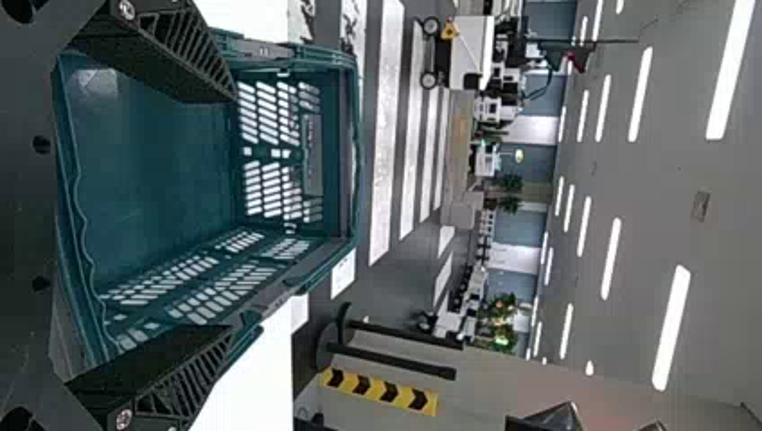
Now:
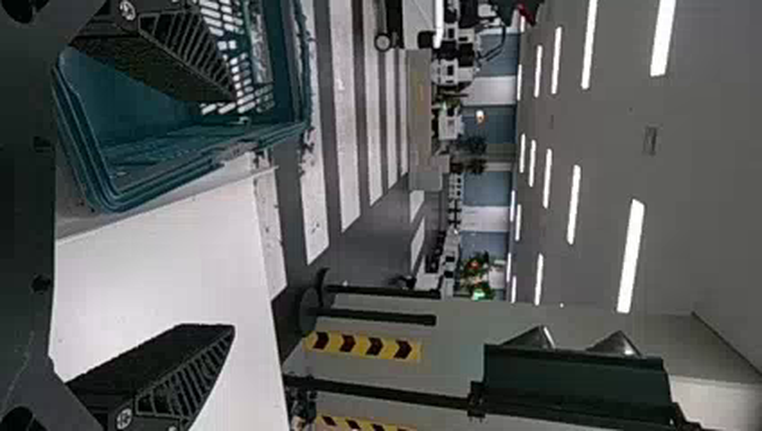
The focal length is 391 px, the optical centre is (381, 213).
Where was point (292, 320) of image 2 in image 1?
[309, 356]
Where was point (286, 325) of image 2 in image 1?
[303, 362]
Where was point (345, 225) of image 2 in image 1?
[373, 258]
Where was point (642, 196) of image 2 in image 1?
[688, 262]
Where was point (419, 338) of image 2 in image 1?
[437, 390]
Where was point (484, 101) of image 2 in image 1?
[523, 139]
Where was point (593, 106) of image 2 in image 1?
[640, 160]
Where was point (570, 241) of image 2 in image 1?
[604, 297]
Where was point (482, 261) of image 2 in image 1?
[508, 302]
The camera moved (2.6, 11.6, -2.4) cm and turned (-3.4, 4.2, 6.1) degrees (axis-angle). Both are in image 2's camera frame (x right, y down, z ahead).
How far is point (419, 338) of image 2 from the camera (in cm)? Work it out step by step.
Match in image 1: (437, 390)
Lens distortion: small
Corrected for the turn = (437, 390) rotated by (3.4, -4.2, -6.1) degrees = (424, 356)
Parallax in y = 356 - 338 = 18 px
Pixels from centre = 356 - 213 = 143 px
Depth = (focal length · move down - pixels from centre · move ahead) / parallax = (391 · 11.6 - 143 · (-2.4)) / 18 = (4535.6 - (-343.2)) / 18 = 4878.8 / 18 = 271.0 cm
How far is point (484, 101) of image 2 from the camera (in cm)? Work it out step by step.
Match in image 1: (523, 139)
Lens distortion: small
Corrected for the turn = (523, 139) rotated by (3.4, -4.2, -6.1) degrees = (483, 104)
Parallax in y = 104 - 101 = 3 px, too small to triangulate
Depth ≈ 1302.6 cm
